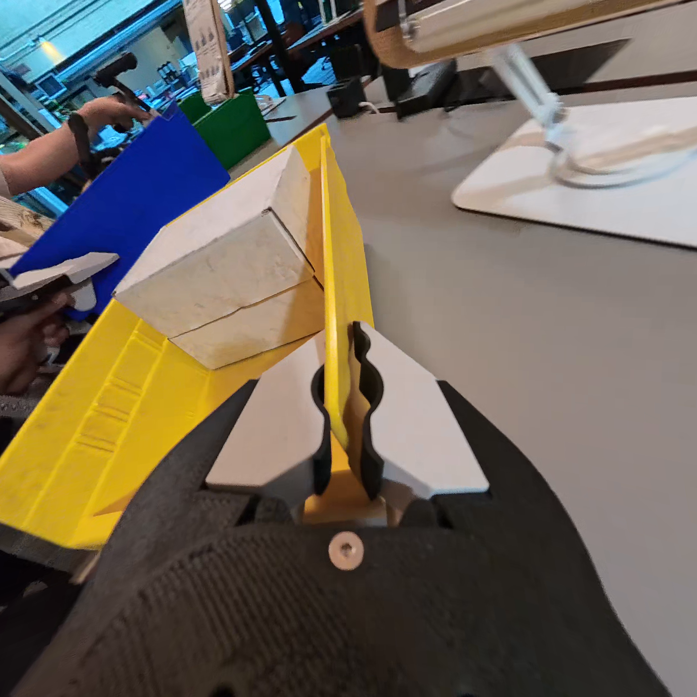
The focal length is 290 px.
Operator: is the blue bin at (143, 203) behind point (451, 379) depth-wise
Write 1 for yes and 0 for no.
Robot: 1
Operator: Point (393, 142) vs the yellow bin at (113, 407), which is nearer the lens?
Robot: the yellow bin at (113, 407)
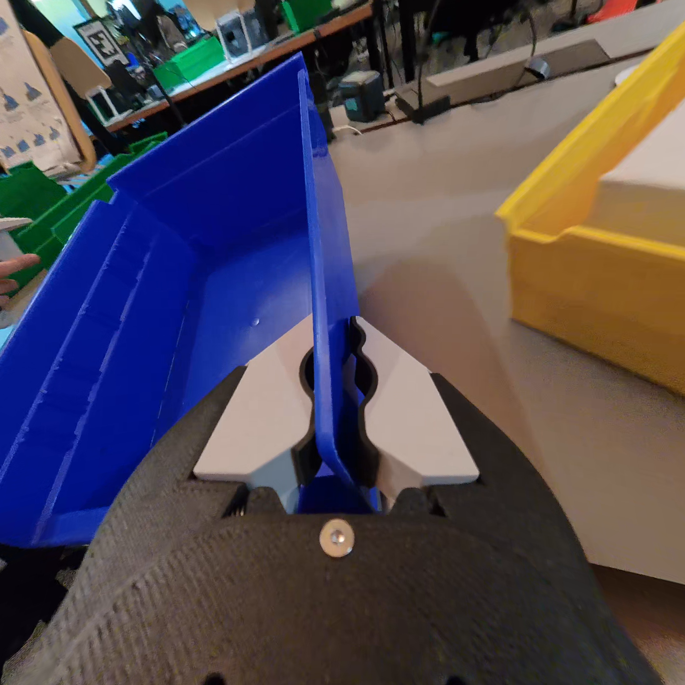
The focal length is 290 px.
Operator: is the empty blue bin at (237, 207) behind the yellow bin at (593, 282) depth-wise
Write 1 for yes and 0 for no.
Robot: 1
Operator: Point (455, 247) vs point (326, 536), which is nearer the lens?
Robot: point (326, 536)
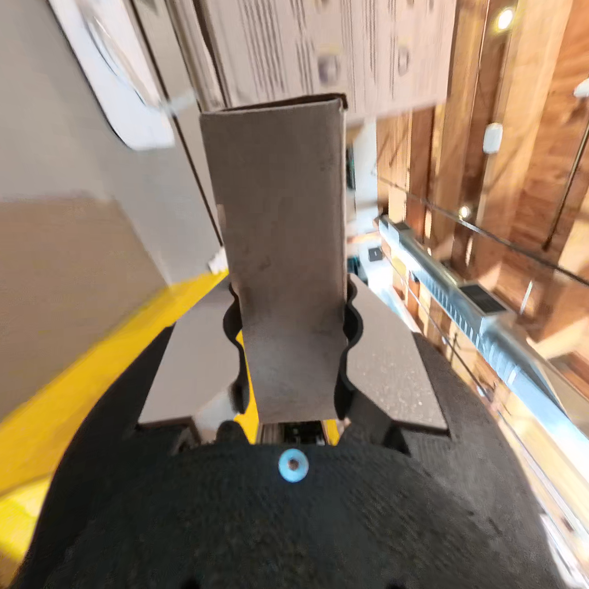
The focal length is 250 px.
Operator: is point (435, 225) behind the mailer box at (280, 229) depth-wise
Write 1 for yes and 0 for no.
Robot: 1
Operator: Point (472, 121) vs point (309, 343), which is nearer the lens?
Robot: point (309, 343)
